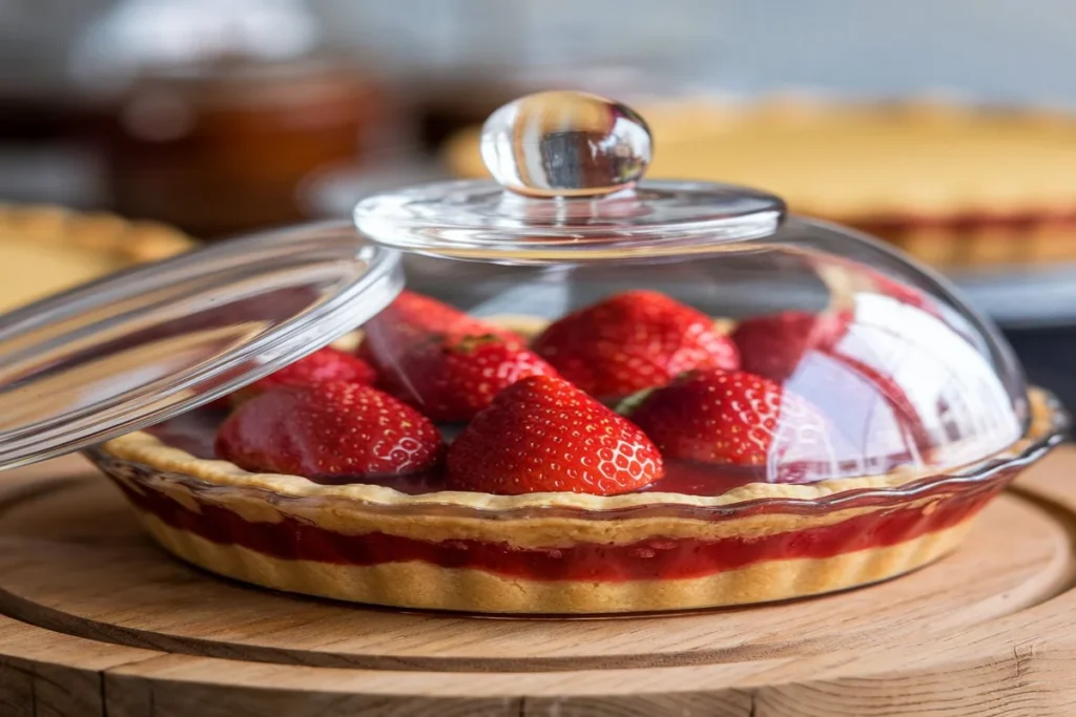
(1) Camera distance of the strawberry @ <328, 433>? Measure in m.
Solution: roughly 0.479m
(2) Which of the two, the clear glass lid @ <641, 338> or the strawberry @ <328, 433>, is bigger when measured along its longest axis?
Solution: the clear glass lid
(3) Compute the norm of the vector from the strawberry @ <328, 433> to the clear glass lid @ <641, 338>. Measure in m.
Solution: roughly 0.072m
